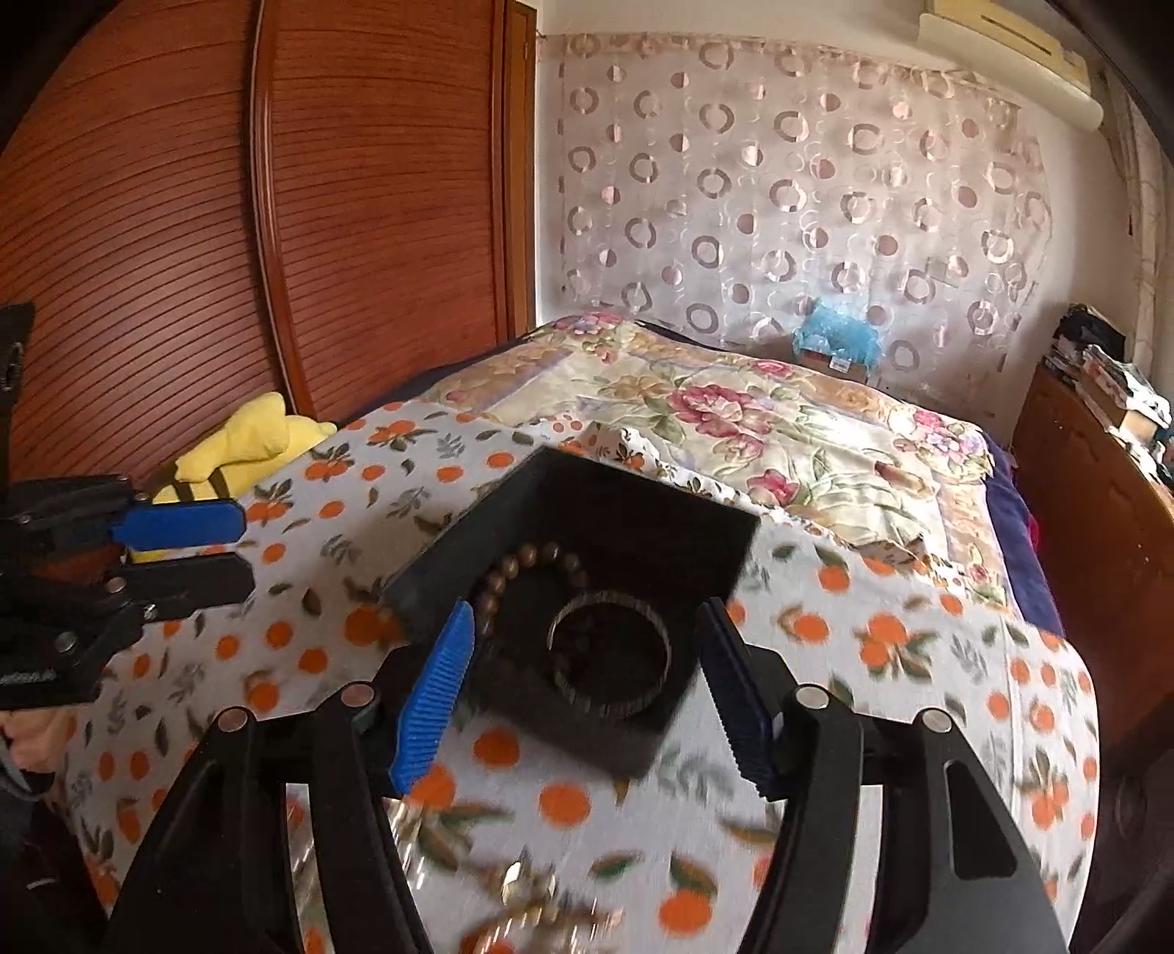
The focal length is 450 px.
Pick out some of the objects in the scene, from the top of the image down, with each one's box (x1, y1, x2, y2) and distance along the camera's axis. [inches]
1. blue tissue pack: [792, 302, 882, 371]; 63.1 in
2. floral bedspread: [423, 313, 1012, 606]; 31.7 in
3. yellow plush toy: [131, 392, 337, 562]; 20.2 in
4. black open box: [384, 447, 758, 778]; 9.3 in
5. brown beaded bracelet: [474, 542, 589, 638]; 9.8 in

